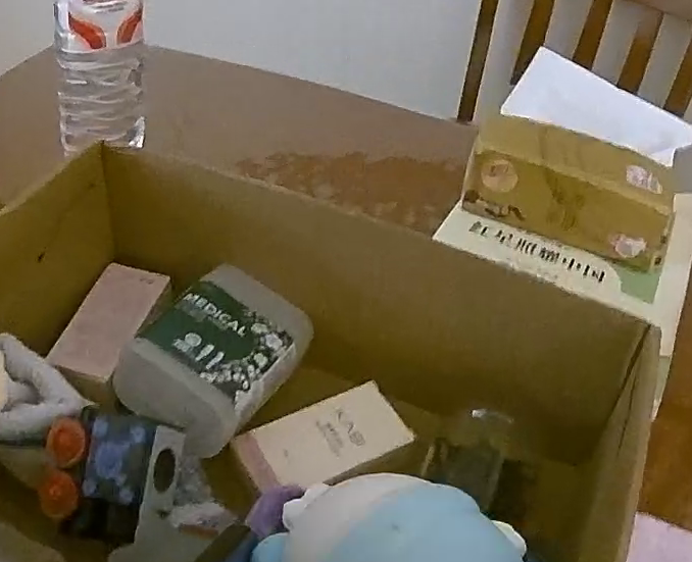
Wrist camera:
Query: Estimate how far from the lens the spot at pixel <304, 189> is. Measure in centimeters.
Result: 54.6 centimeters
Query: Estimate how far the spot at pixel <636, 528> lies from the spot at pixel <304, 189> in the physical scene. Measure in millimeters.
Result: 325 millimeters
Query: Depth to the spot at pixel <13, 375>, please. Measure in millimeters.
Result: 319 millimeters
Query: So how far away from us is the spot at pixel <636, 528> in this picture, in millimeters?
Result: 346 millimeters
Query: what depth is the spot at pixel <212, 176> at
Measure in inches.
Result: 14.1 inches
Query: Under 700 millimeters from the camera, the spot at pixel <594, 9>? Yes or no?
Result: no
